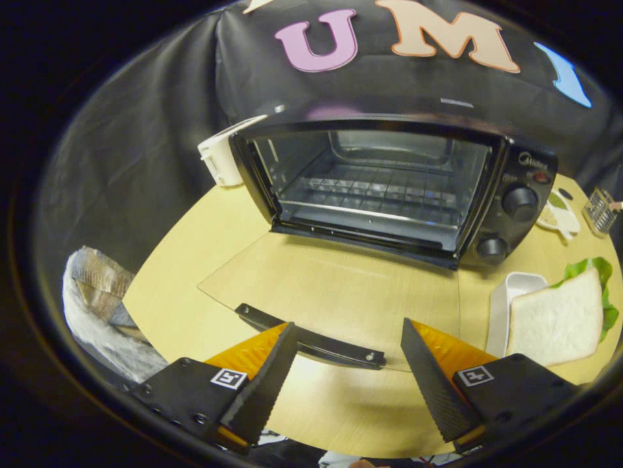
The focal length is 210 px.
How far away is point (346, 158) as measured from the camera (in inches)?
16.41

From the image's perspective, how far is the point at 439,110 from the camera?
154 millimetres

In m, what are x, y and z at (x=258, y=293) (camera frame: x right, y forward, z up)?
(-0.078, 0.286, -0.094)

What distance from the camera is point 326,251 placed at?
29.9 cm

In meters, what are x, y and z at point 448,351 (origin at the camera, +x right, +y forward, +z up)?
(0.068, 0.078, -0.072)

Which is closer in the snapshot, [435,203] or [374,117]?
[374,117]

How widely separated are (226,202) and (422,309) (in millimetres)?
467

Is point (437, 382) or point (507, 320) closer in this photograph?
point (437, 382)

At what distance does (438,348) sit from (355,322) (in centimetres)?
14.4

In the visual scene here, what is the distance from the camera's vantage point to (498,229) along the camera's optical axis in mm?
145

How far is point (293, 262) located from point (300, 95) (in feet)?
2.150

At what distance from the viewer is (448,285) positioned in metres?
0.212

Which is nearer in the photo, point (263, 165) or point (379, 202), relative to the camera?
point (263, 165)

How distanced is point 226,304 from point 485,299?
35.6cm

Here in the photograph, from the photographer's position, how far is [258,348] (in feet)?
0.340

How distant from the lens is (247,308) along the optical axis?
0.248 meters

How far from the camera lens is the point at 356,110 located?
0.564 ft

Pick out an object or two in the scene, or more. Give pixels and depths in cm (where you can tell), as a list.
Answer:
- white rectangular tray (507, 302): 13.4 cm
- black bar handle (313, 338)
- pale wooden table (181, 286): 34.7 cm
- wire rack (382, 191)
